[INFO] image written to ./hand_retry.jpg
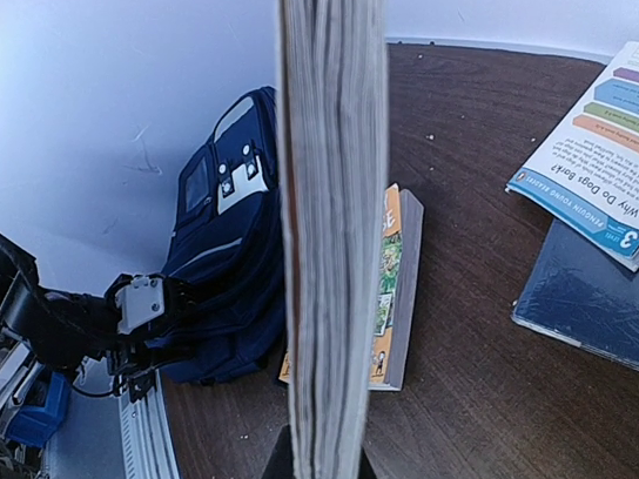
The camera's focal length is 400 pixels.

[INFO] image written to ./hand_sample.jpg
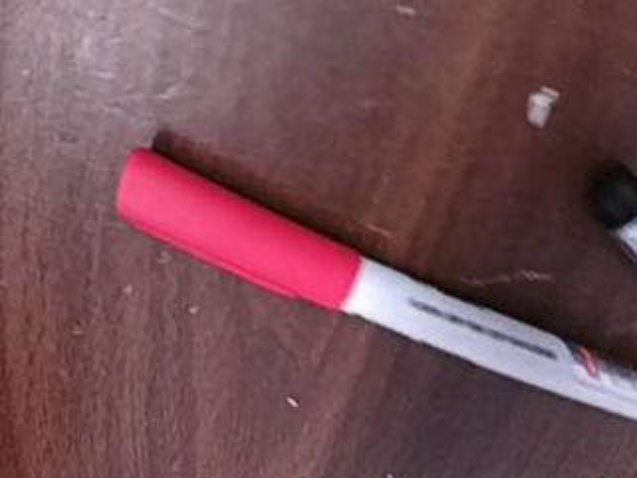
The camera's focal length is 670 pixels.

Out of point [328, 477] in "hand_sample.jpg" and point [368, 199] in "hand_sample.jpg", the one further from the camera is point [328, 477] in "hand_sample.jpg".
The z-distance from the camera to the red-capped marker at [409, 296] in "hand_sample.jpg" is 4.4 in.
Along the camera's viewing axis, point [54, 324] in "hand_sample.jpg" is 5.1 in out.
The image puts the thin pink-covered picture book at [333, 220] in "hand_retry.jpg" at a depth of 2.1 in.
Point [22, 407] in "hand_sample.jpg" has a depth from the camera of 5.6 in.
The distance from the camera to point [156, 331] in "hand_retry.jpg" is 14.1 in.
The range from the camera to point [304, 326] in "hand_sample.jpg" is 5.0 in.
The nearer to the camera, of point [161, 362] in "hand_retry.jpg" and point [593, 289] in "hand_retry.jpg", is point [593, 289] in "hand_retry.jpg".
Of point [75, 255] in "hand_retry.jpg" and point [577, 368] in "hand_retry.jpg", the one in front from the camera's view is point [577, 368] in "hand_retry.jpg".
